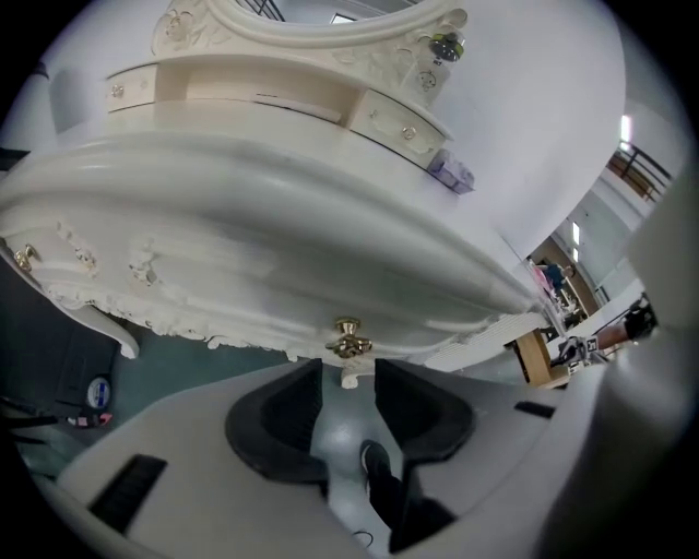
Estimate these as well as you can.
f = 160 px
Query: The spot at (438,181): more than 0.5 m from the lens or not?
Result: No
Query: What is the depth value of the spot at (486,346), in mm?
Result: 578 mm
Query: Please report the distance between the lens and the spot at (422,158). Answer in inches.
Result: 10 in
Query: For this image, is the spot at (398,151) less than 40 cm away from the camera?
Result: Yes
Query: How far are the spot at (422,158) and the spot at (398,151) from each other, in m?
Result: 0.06 m
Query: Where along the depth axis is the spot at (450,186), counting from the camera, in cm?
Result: 29 cm
